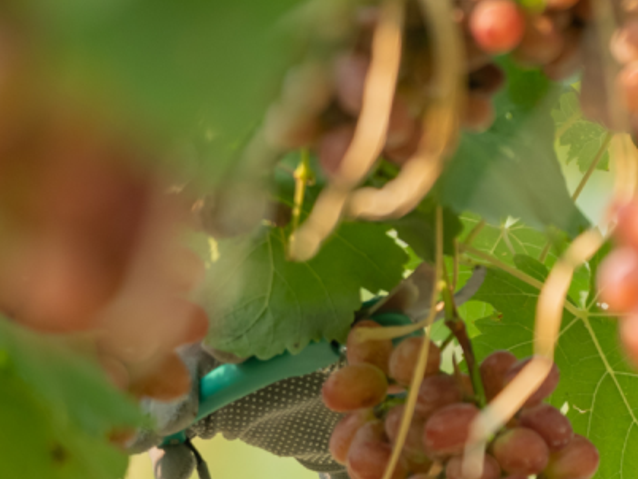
how far away is the grape leaf at column 626, row 408 from the teal handle grip at column 272, row 370
No need to be exact.
Answer:
173 mm
